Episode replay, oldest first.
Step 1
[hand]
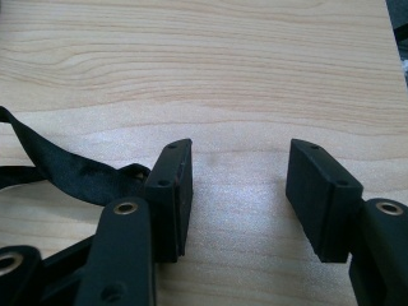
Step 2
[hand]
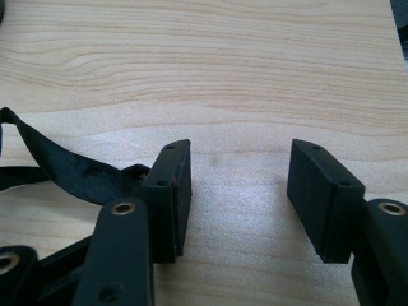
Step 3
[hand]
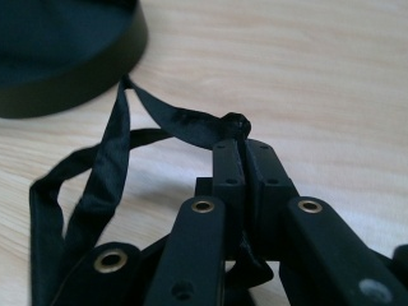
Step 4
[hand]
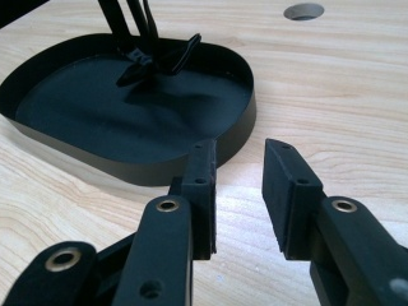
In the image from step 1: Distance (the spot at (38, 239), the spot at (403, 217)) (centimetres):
12
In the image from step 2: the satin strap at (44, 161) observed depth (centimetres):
10
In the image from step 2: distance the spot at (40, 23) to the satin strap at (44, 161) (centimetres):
12
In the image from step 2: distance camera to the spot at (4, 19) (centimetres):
18
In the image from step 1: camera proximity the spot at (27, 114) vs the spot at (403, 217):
spot at (403, 217)
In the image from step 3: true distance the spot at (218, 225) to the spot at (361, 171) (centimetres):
12
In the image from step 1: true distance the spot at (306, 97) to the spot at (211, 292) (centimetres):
10
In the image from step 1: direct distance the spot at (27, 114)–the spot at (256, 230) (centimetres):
12
